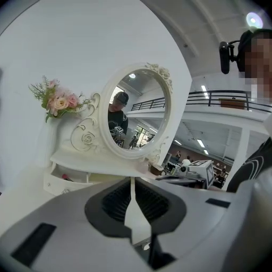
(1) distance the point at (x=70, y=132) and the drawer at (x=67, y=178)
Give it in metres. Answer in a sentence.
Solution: Measured point to point, the point at (x=70, y=132) and the drawer at (x=67, y=178) are 0.219 metres apart.
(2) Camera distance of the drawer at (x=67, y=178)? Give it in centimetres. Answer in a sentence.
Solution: From where the picture was taken, the drawer at (x=67, y=178) is about 25.5 centimetres away.
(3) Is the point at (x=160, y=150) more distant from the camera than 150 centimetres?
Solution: No
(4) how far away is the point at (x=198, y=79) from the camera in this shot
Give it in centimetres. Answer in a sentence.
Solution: The point at (x=198, y=79) appears at a camera distance of 252.3 centimetres.
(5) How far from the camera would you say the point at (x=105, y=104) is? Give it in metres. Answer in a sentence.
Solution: The point at (x=105, y=104) appears at a camera distance of 0.371 metres.
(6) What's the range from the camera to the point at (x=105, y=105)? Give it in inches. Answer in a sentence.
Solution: The range from the camera to the point at (x=105, y=105) is 14.7 inches.
